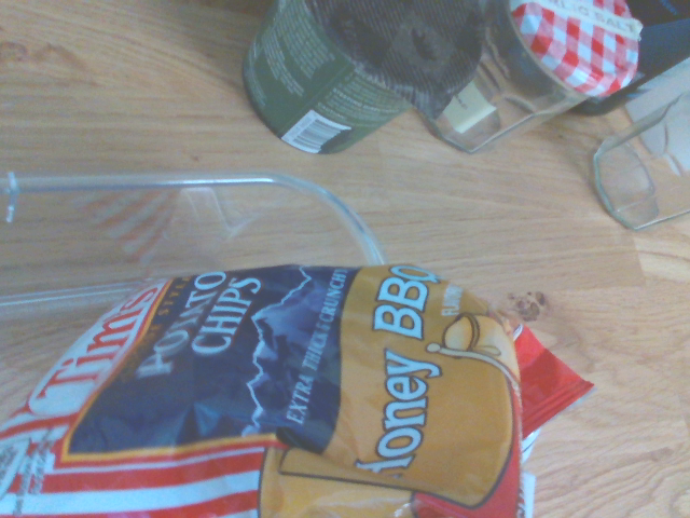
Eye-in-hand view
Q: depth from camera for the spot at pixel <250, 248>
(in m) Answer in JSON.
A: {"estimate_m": 0.299}
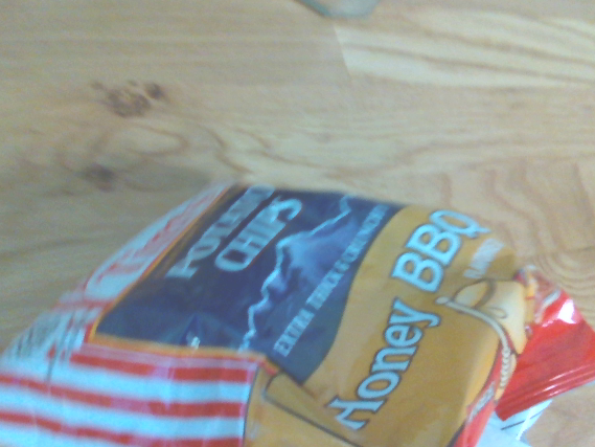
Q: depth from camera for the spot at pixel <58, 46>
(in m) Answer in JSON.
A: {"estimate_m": 0.272}
